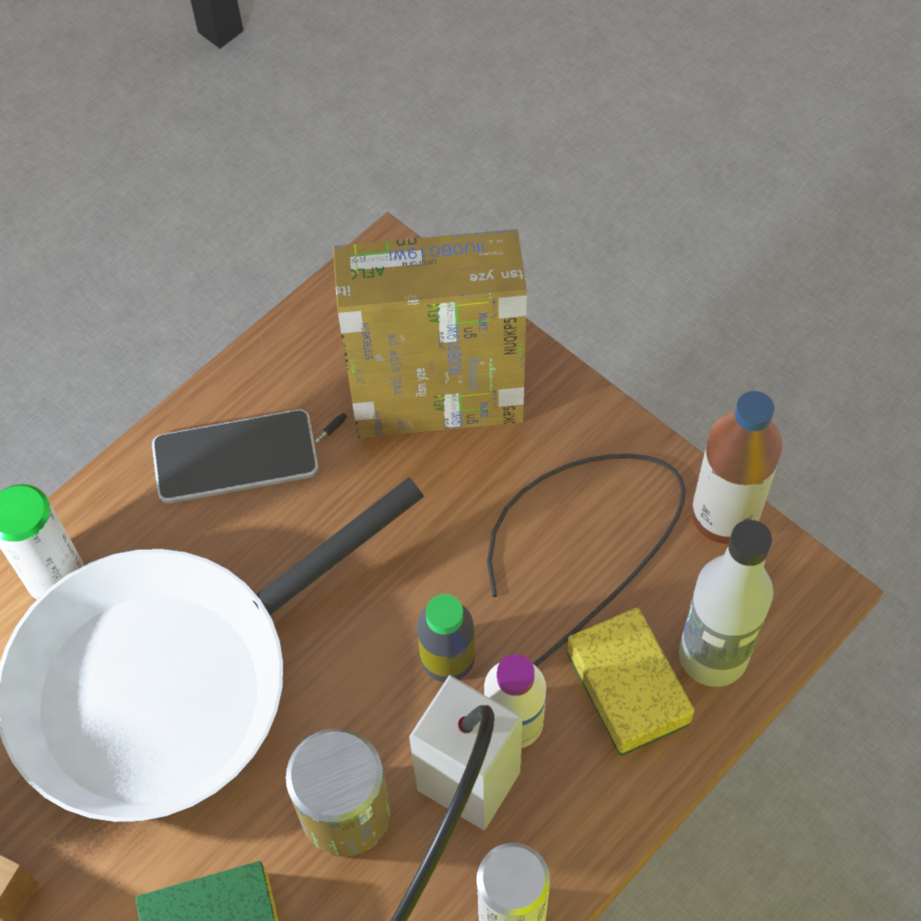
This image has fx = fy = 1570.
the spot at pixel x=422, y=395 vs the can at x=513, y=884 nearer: The can at x=513, y=884
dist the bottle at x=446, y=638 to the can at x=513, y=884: 0.7 feet
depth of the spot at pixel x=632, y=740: 4.2 feet
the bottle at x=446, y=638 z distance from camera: 4.2 feet
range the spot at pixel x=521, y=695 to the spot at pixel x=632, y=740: 0.4 feet
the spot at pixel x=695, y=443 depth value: 7.5 feet
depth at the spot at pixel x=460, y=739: 3.9 feet
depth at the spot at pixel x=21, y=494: 4.3 feet
